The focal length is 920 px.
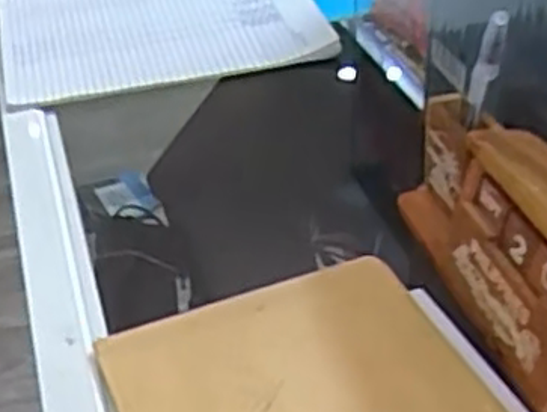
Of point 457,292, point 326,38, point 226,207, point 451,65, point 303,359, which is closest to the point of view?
point 303,359

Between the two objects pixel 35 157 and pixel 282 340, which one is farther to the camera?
pixel 35 157

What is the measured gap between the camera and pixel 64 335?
459mm

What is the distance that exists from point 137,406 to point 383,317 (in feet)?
0.412

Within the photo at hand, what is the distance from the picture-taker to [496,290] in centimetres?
44.0

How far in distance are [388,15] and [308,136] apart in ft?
0.370

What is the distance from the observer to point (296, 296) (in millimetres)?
461

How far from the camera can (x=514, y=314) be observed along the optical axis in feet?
1.388

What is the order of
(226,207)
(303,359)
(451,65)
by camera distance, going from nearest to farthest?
(303,359) → (451,65) → (226,207)

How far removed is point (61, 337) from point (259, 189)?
42.7 centimetres

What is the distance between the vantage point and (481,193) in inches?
17.95

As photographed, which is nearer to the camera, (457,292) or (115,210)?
(457,292)

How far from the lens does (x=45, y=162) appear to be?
1.871 feet

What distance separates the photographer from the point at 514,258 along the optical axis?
0.437 metres

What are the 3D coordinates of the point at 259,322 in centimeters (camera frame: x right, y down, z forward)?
(-0.7, 5.8, 45.3)

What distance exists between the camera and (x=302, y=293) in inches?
18.22

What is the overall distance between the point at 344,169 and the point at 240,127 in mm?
96

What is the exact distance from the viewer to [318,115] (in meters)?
0.730

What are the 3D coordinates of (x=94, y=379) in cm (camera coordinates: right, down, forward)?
(-8.7, 8.4, 43.7)

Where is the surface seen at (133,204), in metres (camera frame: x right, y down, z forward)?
(-0.140, -0.002, 0.908)

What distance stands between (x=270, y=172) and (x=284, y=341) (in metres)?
0.409

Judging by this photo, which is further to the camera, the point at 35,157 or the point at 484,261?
the point at 35,157

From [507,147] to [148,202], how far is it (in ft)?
1.692
